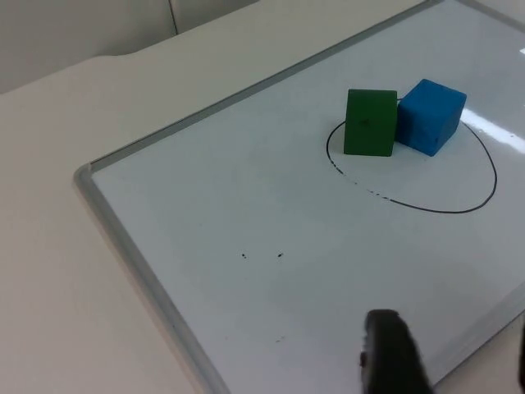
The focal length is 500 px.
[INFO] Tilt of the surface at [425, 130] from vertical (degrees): 1 degree
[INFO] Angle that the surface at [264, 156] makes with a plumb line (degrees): 90 degrees
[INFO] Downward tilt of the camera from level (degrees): 48 degrees
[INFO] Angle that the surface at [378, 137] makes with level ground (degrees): 89 degrees
